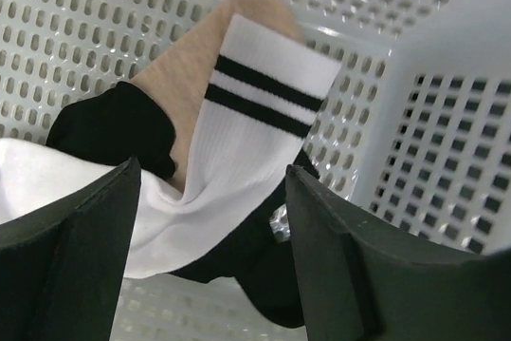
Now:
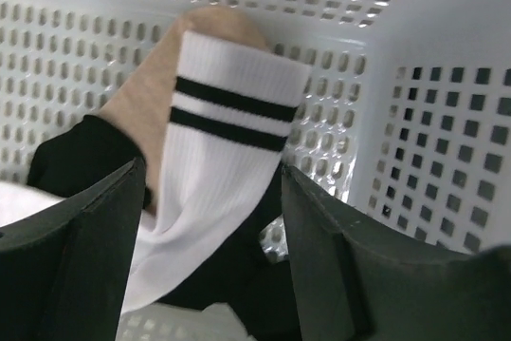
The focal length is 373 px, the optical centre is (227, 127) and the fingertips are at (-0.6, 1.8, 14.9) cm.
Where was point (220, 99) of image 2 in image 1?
[258, 82]
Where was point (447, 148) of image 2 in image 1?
[462, 148]
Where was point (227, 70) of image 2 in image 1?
[268, 57]
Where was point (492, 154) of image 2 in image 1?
[508, 155]
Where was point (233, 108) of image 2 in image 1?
[269, 92]
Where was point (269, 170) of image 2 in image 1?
[292, 155]
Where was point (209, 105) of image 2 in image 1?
[248, 87]
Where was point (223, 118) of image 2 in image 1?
[259, 100]
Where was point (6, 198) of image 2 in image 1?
[20, 157]
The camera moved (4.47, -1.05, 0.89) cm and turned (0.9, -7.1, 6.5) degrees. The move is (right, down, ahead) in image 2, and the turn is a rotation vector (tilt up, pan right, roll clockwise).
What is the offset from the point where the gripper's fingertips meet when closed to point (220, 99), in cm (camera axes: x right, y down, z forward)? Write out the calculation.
In image 1: (258, 82)
Lens distortion: small
With the camera's turn undone = (258, 82) rotated by (-0.9, 7.1, -6.5) degrees = (300, 81)
Shift in x = 300 - 220 = 80 px
Pixels from centre = 300 - 227 = 73 px
Depth = (focal length · move right - pixels from centre · move ahead) / shift = (373 · 4.47 - 73 · 0.89) / 80 = (1667.31 - 64.97) / 80 = 1602.34 / 80 = 20.0 cm
Right of the camera = (x - centre x) · depth / focal length = (220 - 227) · 20.0 / 373 = -0.4 cm
Down from the camera = (y - centre y) · depth / focal length = (99 - 127) · 20.0 / 373 = -1.5 cm
Offset = (right, down, depth) - fingertips = (-0.4, -1.5, 20.0) - (-0.6, 1.8, 14.9) = (0.2, -3.3, 5.1) cm
Would closing now pinch that exact spot? no
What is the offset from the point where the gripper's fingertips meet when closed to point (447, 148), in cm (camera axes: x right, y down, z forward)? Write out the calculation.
In image 1: (462, 148)
Lens distortion: small
With the camera's turn undone = (462, 148) rotated by (-0.9, 7.1, -6.5) degrees = (534, 124)
Shift in x = 534 - 447 = 87 px
Pixels from centre = 534 - 227 = 307 px
Depth = (focal length · move right - pixels from centre · move ahead) / shift = (373 · 4.47 - 307 · 0.89) / 87 = (1667.31 - 273.23) / 87 = 1394.08 / 87 = 16.0 cm
Right of the camera = (x - centre x) · depth / focal length = (447 - 227) · 16.0 / 373 = 9.4 cm
Down from the camera = (y - centre y) · depth / focal length = (148 - 127) · 16.0 / 373 = 0.9 cm
Offset = (right, down, depth) - fingertips = (9.4, 0.9, 16.0) - (-0.6, 1.8, 14.9) = (10.0, -0.9, 1.1) cm
Would closing now pinch that exact spot? no
